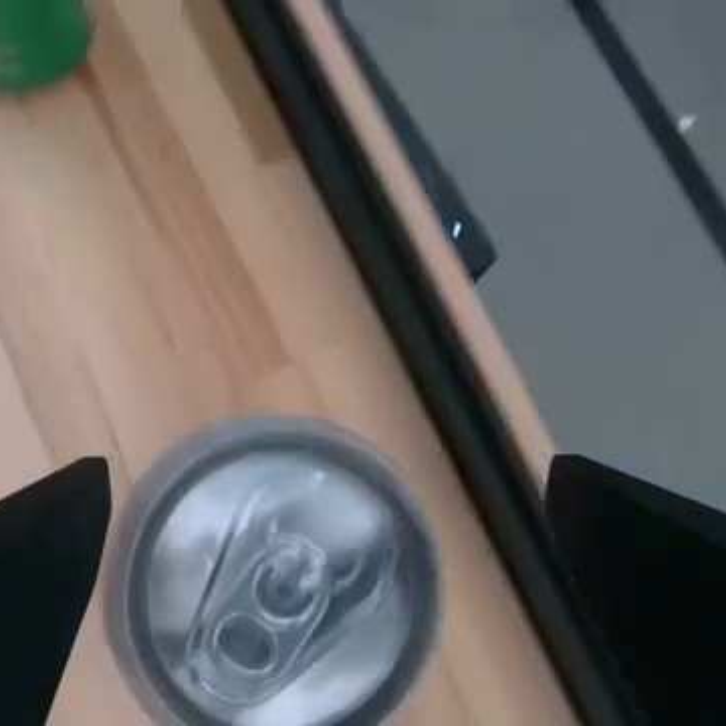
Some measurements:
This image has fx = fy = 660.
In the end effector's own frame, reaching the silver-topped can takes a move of 11 mm to the left, 21 mm down and 7 mm back.
